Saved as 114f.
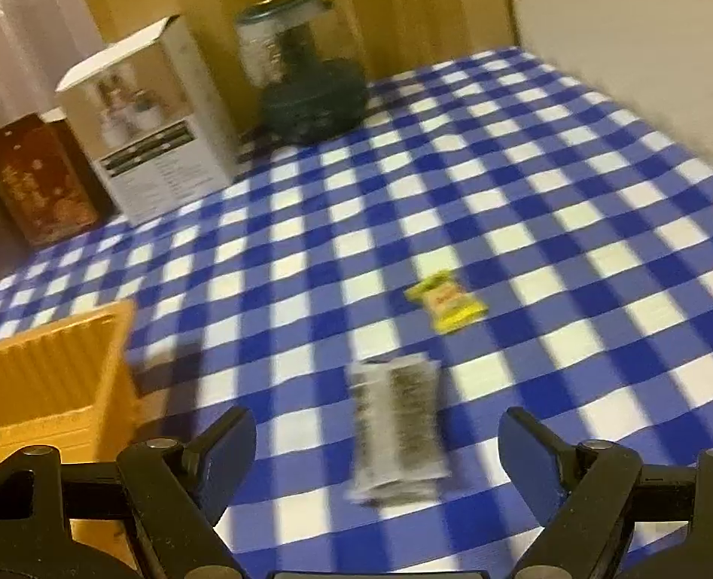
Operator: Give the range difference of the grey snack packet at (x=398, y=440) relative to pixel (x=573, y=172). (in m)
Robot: -0.162
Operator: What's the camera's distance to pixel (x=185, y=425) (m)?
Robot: 0.348
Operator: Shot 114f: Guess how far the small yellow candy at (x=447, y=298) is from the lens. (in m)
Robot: 0.354
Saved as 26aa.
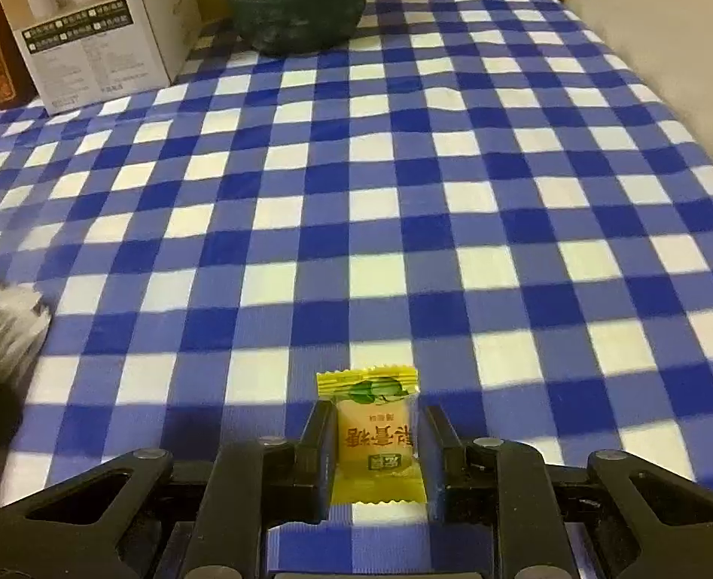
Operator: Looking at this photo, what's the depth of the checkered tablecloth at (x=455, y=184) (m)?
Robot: 0.324
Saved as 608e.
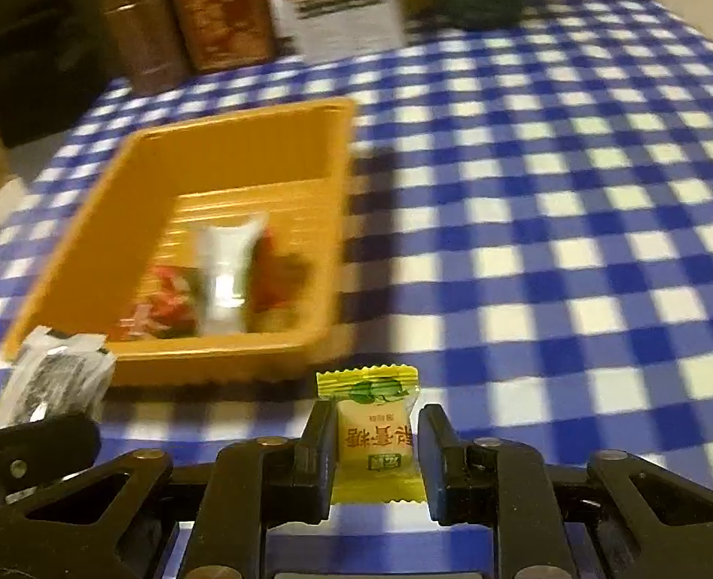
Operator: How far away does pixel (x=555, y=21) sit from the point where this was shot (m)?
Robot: 0.658
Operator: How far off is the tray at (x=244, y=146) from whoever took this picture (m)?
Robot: 0.483
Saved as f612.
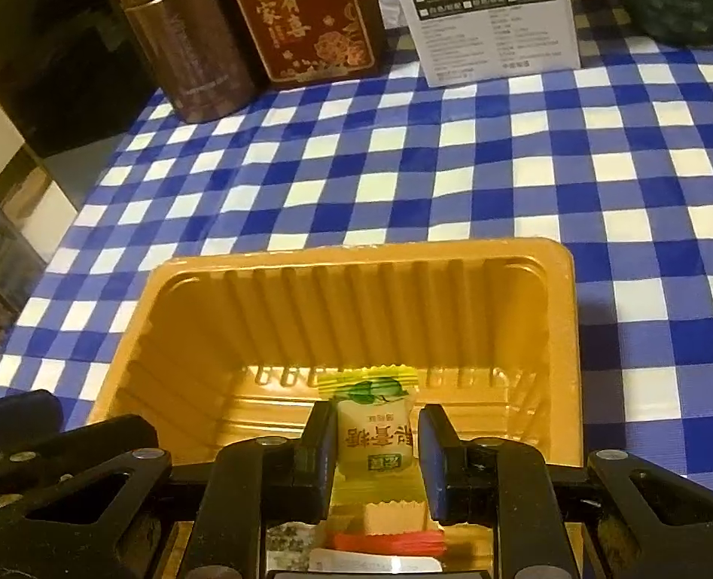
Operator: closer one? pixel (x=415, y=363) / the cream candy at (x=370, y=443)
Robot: cream candy at (x=370, y=443)
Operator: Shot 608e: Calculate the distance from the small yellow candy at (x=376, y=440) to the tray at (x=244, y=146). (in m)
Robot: 0.392
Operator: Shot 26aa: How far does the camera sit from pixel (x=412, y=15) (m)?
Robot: 0.503
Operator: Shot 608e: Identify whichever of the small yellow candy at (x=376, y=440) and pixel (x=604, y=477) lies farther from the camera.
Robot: small yellow candy at (x=376, y=440)
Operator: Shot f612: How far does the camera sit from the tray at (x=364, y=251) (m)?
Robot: 0.264
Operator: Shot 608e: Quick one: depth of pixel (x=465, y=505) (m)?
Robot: 0.092
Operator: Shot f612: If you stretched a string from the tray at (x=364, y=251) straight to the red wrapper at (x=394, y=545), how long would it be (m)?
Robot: 0.133
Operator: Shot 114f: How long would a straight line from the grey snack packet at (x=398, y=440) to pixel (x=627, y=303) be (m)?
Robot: 0.162
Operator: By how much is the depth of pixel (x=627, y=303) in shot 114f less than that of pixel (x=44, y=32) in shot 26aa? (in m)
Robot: 0.087
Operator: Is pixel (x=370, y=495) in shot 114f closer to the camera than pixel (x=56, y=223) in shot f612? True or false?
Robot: true
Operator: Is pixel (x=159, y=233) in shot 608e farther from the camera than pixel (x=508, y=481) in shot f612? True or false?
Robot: true
